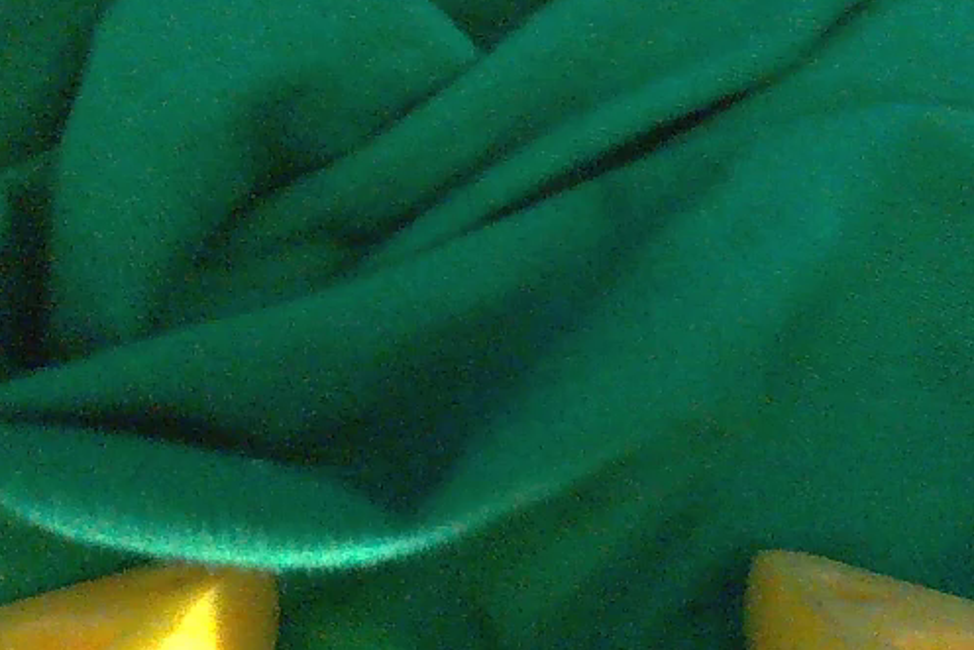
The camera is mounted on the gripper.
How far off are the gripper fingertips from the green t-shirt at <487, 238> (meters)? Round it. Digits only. 0.04
